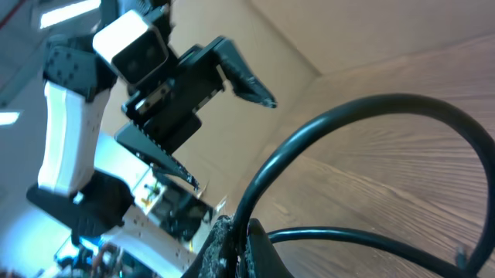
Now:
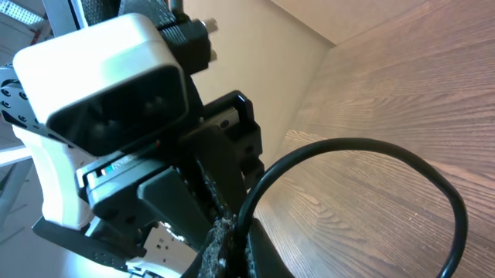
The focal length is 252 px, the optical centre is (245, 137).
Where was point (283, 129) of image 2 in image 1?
[262, 142]
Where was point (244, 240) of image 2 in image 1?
on the gripper
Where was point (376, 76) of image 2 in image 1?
hidden
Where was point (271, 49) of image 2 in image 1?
[264, 66]
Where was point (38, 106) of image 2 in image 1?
moved
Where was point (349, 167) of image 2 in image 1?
[320, 184]
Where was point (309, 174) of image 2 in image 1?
[283, 186]
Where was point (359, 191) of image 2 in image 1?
[327, 206]
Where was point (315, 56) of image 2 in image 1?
[303, 82]
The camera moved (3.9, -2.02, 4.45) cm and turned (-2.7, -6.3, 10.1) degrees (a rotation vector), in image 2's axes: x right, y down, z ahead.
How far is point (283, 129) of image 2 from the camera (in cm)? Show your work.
In image 1: (262, 142)
Lens distortion: small
Without the rotation = (262, 142) rotated by (2.7, 6.3, -10.1) degrees = (290, 125)
Disparity in x = 290 − 283 = 7 px, too small to triangulate
Depth by eye ≈ 111.7 cm
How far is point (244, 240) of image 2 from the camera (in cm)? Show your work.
In image 1: it moves with the camera, so can't triangulate
Depth by eye ≈ 7.9 cm
